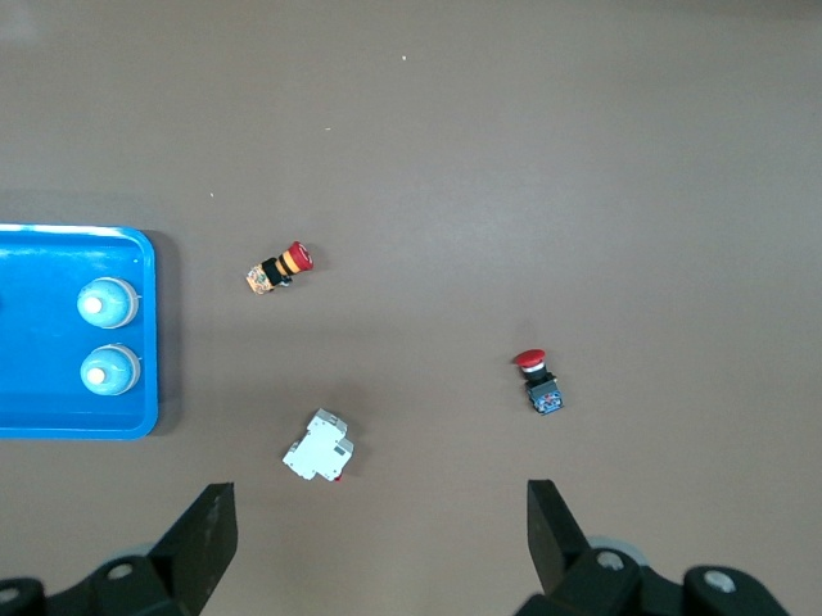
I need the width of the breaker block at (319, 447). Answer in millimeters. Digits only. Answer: 64
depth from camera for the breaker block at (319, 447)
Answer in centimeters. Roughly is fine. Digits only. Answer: 62
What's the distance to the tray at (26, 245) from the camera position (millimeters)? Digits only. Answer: 617
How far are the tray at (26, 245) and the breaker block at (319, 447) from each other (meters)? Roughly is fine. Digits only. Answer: 0.45
